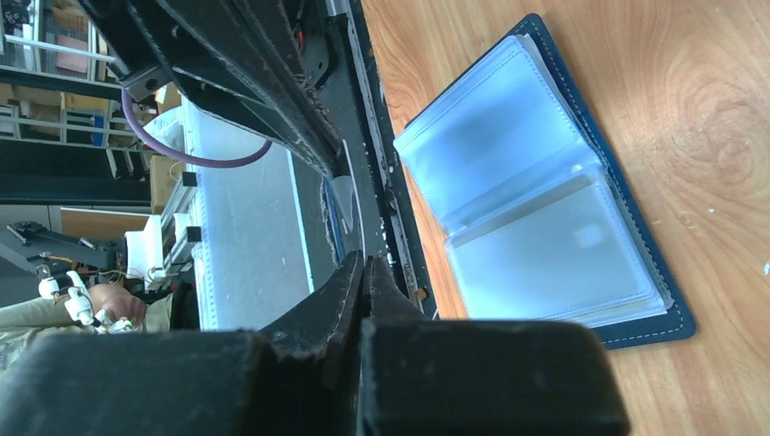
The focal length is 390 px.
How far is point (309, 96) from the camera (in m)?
0.150
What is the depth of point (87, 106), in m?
4.193
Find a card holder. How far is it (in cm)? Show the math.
Position in the image: (544, 173)
Edges: (448, 253), (619, 170)
Size in pixels = sqrt((619 - 448)^2 + (253 - 170)^2) = 190 px
Physical size: about 9.7 cm
Distance = focal length * physical size / size in pixels = 390 * 9.7 / 190 = 19.9 cm
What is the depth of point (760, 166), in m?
0.134
